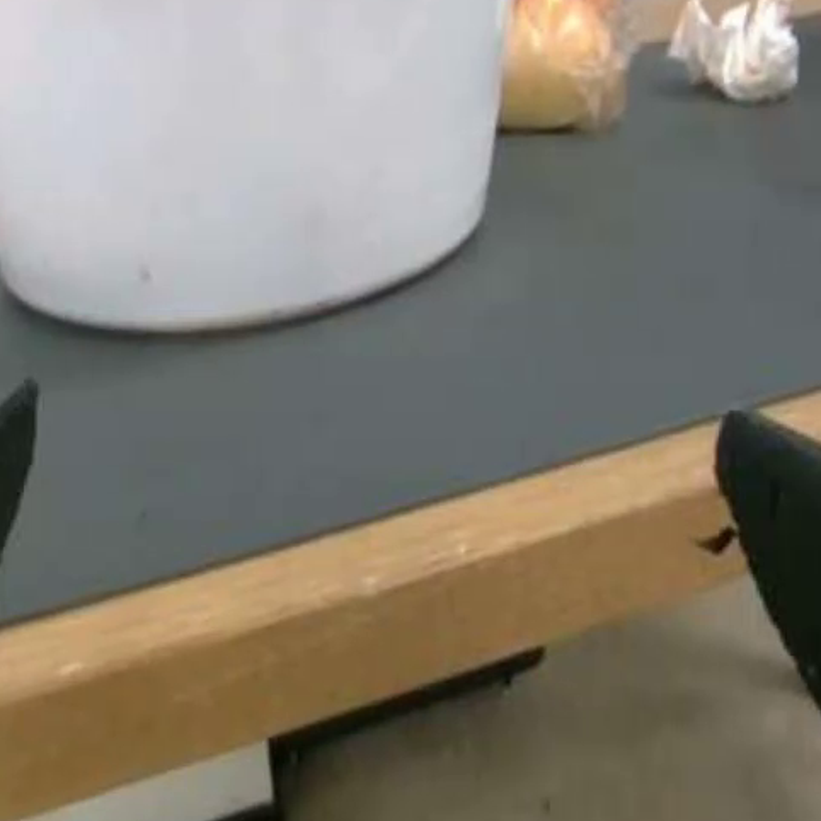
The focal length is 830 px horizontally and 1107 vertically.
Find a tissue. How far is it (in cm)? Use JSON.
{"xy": [745, 55], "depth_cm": 41.6}
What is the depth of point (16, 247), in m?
0.265
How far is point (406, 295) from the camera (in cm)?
26.5
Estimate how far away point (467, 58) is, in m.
0.249
